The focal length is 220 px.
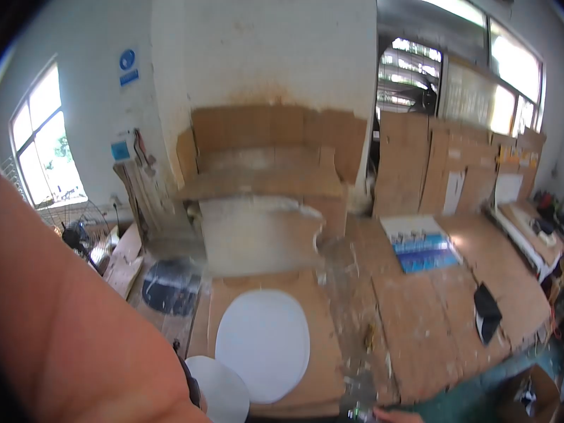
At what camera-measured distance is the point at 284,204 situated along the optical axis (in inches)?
39.78

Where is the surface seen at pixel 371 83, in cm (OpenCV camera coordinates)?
(48.2, -72.5, 97.7)

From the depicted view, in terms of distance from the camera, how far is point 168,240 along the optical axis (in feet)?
3.719

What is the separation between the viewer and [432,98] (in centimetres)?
113.6

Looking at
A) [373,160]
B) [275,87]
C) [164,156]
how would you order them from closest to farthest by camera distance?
[164,156], [275,87], [373,160]

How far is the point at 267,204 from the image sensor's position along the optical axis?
3.303ft

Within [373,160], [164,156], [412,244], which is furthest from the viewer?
[373,160]

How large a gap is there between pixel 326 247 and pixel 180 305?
2.671 ft

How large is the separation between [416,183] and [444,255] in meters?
0.514

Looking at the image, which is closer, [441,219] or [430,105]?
[430,105]

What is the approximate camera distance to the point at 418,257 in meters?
1.054

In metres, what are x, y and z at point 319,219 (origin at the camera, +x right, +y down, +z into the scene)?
(0.180, 0.039, 1.021)

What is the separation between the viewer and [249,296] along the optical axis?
2.932 ft

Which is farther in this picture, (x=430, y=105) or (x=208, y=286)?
(x=430, y=105)

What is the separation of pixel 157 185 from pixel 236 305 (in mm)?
732

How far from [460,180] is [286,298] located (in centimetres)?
148.2

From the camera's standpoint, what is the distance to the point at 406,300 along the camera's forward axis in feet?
2.792

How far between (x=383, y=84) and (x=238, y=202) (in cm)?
117.1

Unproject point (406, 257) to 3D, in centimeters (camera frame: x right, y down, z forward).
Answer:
(71.1, 26.2, 106.7)

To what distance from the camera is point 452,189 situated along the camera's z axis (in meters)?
1.226

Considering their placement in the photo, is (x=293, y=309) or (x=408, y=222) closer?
(x=293, y=309)

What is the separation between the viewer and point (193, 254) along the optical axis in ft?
3.608

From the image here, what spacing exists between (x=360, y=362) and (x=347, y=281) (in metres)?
0.413
